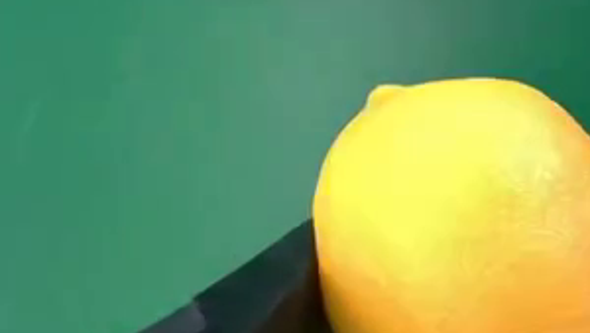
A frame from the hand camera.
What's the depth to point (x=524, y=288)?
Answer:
7.1 cm
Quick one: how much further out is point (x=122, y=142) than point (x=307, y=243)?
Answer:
14.7 cm
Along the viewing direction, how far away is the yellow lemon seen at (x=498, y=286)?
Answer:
7.2 cm
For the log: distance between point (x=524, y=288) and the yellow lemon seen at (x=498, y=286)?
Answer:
0.3 cm
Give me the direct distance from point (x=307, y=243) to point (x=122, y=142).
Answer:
16.0 cm
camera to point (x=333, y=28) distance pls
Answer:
22.1 cm
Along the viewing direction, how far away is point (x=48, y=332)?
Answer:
25.4 cm
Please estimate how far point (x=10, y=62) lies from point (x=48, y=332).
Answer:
9.8 cm
